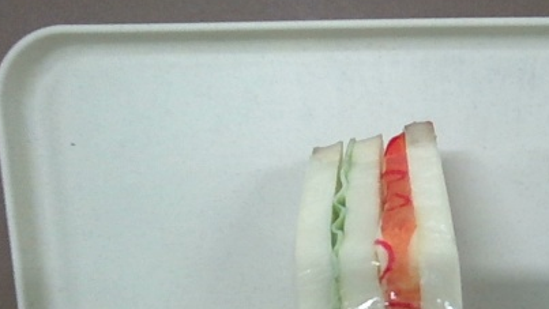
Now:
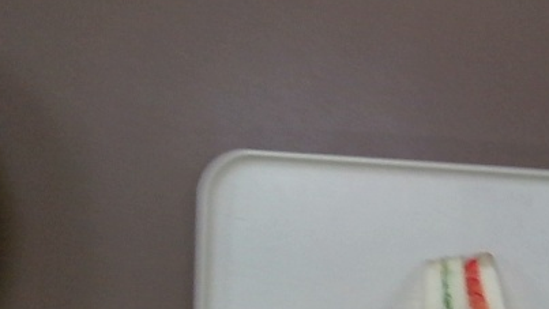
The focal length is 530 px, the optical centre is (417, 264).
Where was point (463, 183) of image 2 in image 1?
[421, 52]
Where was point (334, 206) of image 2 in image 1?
[214, 109]
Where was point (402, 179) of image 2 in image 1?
[319, 54]
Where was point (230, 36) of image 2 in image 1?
out of view
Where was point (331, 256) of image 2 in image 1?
[219, 192]
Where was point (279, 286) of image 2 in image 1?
[144, 246]
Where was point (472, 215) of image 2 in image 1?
[439, 106]
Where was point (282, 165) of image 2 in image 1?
[123, 47]
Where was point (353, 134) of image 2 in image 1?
out of view
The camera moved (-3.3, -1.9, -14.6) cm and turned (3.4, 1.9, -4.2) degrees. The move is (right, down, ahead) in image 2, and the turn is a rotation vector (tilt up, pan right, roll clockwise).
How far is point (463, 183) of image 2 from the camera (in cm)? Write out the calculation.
In image 1: (421, 52)
Lens distortion: small
Corrected for the turn = (421, 52) rotated by (-3.4, -1.9, 4.2) degrees = (418, 88)
Shift in y = 88 - 183 = -95 px
Pixels from centre = 88 - 264 = -176 px
Depth = (focal length * move down - pixels from centre * move ahead) / shift = (530 * (-1.9) - (-176) * (-14.6)) / (-95) = (-1007 - 2569.6) / (-95) = -3576.6 / (-95) = 37.6 cm
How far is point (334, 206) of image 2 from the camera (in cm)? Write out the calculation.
In image 1: (214, 109)
Lens distortion: small
Corrected for the turn = (214, 109) rotated by (-3.4, -1.9, 4.2) degrees = (208, 126)
Shift in x = 208 - 334 = -126 px
Pixels from centre = 208 - 417 = -209 px
Depth = (focal length * move right - pixels from centre * move ahead) / shift = (530 * (-3.3) - (-209) * (-14.6)) / (-126) = (-1749 - 3051.4) / (-126) = -4800.4 / (-126) = 38.1 cm
